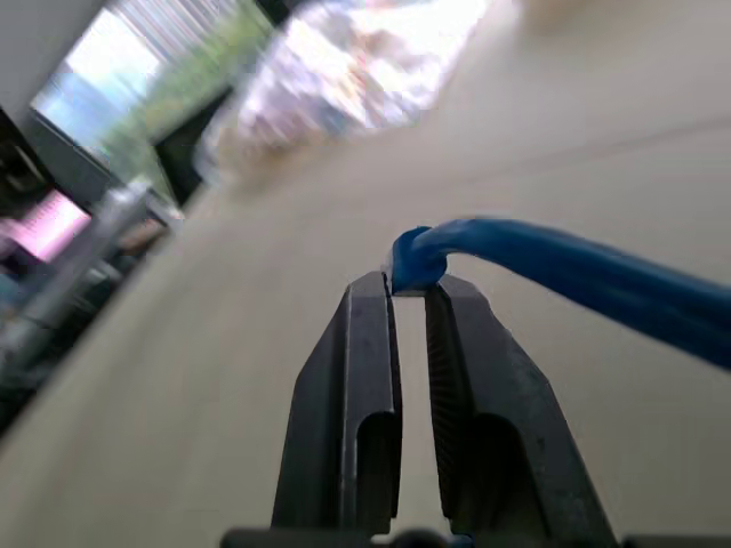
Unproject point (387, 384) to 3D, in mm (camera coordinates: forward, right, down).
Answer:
(64, 4, 16)

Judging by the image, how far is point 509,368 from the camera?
0.067 m

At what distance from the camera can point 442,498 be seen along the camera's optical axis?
7.1 centimetres

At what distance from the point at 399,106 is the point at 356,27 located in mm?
126

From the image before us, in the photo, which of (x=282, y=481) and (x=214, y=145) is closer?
(x=282, y=481)

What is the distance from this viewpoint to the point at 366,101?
43.6 centimetres

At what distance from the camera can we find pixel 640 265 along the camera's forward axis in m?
0.062

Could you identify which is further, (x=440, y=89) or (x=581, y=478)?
(x=440, y=89)

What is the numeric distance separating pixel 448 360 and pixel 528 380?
0.012 metres

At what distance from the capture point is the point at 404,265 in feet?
0.296

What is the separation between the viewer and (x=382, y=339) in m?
0.071

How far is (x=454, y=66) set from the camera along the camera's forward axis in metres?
0.390

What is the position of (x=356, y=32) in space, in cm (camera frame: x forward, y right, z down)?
(46.3, -0.2, -25.0)

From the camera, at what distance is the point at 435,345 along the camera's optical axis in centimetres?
7.7

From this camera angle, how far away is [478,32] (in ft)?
1.336

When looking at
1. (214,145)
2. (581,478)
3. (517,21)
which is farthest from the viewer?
(214,145)

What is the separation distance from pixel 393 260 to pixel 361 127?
1.235 feet

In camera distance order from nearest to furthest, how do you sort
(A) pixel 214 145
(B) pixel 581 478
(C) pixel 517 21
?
(B) pixel 581 478
(C) pixel 517 21
(A) pixel 214 145

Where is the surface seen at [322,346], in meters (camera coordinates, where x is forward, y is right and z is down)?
(0.072, -0.006, 0.012)

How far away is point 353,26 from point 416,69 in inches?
4.00

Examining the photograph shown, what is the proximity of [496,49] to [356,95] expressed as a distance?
0.135 m
